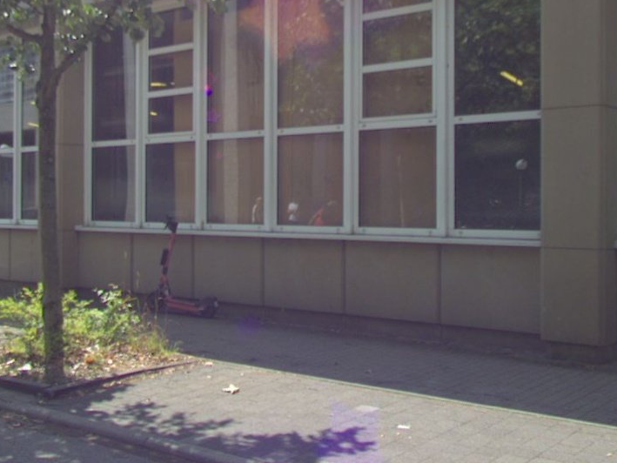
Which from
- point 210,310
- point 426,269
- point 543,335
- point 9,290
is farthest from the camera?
point 9,290

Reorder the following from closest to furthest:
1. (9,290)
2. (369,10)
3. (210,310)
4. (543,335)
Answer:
(543,335), (369,10), (210,310), (9,290)

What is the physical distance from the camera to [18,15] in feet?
22.8

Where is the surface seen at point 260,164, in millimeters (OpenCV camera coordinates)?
(-597, -823, 10811)

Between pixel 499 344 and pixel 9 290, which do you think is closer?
pixel 499 344

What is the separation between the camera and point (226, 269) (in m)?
10.9

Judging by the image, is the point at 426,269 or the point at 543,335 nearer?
the point at 543,335

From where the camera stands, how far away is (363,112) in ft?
32.3

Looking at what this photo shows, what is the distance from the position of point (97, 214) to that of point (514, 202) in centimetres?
620

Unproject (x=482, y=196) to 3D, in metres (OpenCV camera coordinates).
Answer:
(2.19, -0.45, 11.32)

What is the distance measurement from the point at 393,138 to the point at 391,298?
1.72 meters

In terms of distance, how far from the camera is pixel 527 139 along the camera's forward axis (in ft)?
43.1

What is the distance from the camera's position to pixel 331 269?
32.7 feet

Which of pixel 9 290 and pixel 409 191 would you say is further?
pixel 9 290

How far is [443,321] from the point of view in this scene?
9.17 meters

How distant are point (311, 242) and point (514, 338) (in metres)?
2.48

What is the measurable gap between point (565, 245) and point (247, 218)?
425cm

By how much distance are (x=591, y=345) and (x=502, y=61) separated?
20.1ft

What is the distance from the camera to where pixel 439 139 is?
9.31 meters

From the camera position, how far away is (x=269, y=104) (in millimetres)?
10558

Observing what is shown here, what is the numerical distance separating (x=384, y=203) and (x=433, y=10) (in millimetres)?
2119

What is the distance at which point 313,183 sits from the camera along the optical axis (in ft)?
34.0

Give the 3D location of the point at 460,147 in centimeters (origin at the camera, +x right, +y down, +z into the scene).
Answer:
(156, -85, 916)
